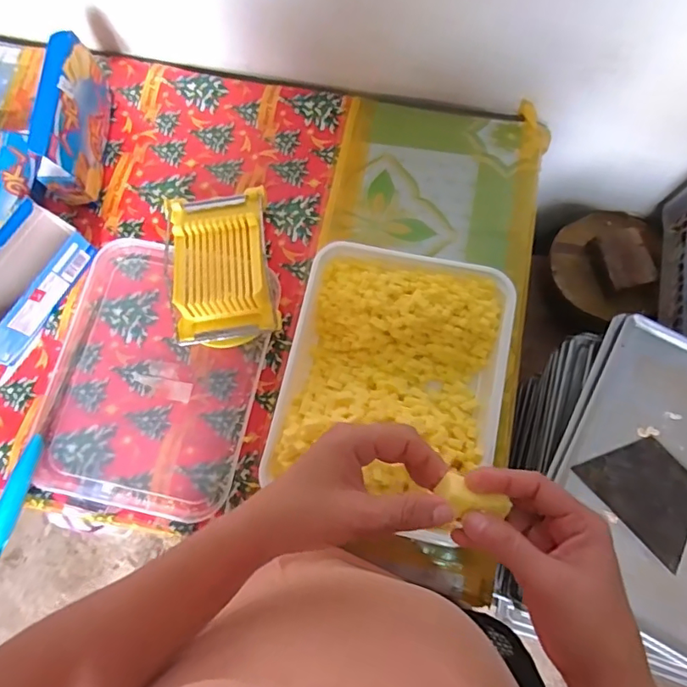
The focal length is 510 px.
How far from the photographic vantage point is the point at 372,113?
0.689 metres

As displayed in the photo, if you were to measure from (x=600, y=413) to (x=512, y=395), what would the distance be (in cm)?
10.2

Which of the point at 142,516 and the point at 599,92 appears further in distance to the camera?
the point at 599,92

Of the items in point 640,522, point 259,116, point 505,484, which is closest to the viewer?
point 505,484

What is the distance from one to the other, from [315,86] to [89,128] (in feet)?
1.014

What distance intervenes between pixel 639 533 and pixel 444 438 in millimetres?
245

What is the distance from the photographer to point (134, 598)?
315 mm

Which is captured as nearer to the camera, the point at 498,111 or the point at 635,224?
the point at 498,111

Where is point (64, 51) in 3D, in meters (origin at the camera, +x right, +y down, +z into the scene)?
(-0.333, -0.348, 0.606)

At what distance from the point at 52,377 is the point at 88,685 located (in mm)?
387

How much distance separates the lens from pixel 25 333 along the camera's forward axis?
1.970ft

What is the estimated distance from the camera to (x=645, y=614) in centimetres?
54.0

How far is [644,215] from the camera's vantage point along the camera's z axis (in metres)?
0.829

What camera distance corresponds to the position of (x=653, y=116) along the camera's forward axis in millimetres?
665

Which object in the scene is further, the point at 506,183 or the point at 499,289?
the point at 506,183

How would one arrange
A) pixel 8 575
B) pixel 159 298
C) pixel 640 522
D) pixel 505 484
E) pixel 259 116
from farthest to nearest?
1. pixel 8 575
2. pixel 259 116
3. pixel 159 298
4. pixel 640 522
5. pixel 505 484

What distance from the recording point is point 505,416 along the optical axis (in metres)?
0.577

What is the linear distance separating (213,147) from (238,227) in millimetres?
154

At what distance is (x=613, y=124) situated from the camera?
26.96 inches

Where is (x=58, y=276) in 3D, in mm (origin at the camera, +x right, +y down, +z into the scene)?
(-340, -79, 606)

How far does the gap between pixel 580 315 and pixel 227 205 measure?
608mm

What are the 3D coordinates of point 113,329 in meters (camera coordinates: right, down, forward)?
(-0.283, -0.017, 0.625)

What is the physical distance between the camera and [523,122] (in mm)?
677
